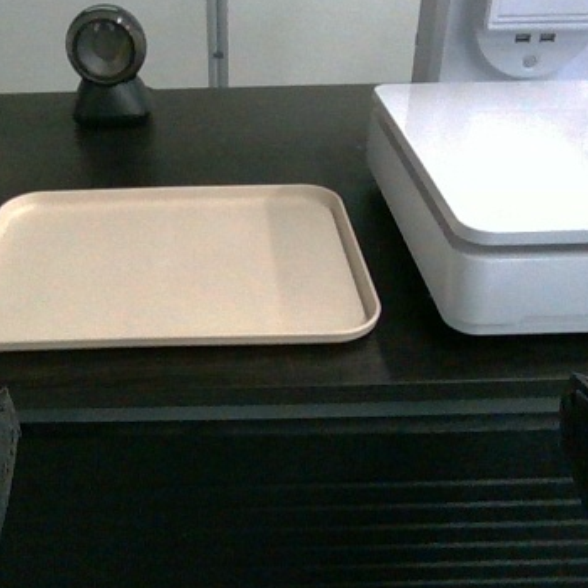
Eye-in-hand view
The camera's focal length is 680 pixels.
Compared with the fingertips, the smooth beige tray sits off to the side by 5.6 centimetres left.
